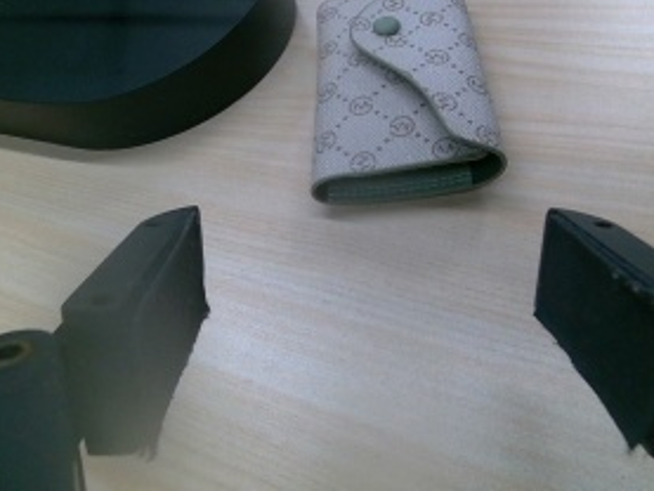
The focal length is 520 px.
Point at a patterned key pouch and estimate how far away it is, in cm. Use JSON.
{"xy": [407, 83], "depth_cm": 18.2}
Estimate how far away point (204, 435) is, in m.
0.15
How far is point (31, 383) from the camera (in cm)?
5.8
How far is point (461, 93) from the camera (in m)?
0.17
